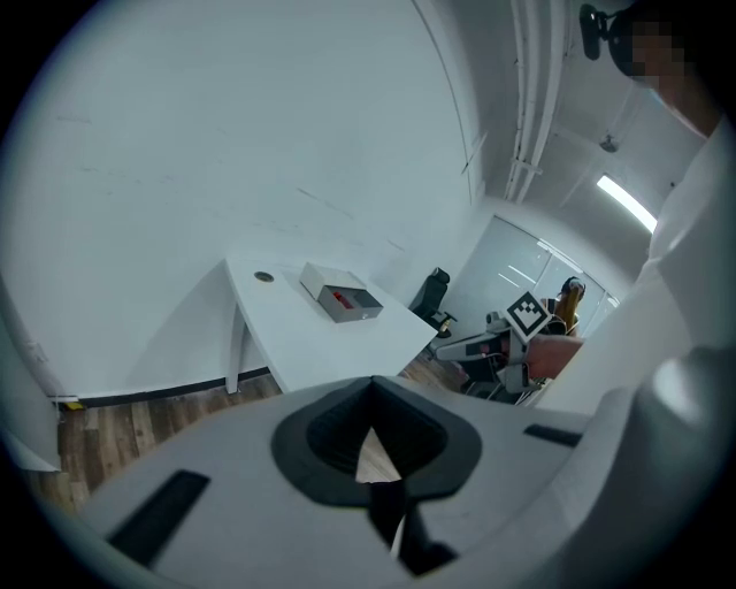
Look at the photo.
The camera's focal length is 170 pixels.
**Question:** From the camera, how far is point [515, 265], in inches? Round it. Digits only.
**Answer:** 79

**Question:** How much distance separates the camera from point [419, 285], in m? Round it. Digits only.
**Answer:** 2.15

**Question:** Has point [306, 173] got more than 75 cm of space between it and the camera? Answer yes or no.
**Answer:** no

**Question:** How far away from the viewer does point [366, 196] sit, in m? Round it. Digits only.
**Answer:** 0.75

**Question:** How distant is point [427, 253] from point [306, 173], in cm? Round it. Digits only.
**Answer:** 148

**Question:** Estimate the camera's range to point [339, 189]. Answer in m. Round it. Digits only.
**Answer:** 0.64

